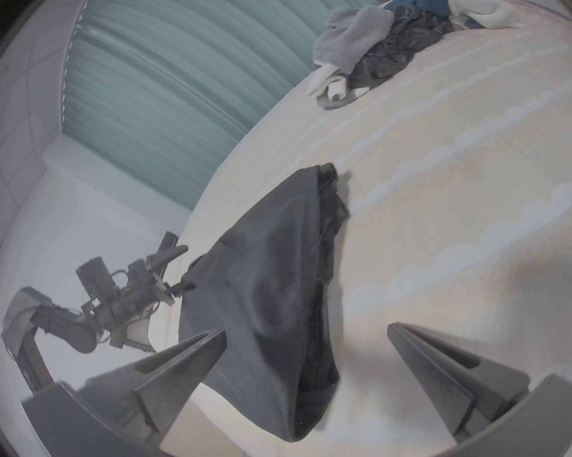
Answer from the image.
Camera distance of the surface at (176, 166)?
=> 76.3 in
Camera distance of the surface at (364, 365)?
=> 3.0 in
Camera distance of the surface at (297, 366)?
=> 3.4 in
